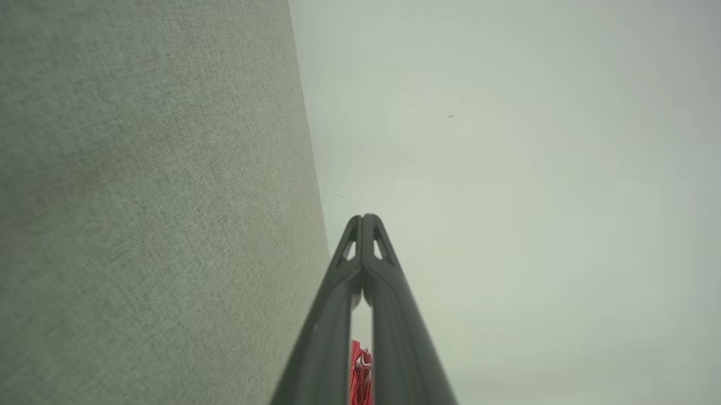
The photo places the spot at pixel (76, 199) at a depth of 11.8 centimeters.
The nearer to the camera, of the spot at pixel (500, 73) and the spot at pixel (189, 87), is the spot at pixel (189, 87).
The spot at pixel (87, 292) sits 12.1 centimeters from the camera.
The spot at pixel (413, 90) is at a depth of 48.0 centimeters.
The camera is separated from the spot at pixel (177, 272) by 17.1 centimeters.
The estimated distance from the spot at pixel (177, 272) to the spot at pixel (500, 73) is 51.5 centimeters.
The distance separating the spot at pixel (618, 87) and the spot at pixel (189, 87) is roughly 60.9 centimeters.
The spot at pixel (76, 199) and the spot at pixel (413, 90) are 46.2 centimeters apart.
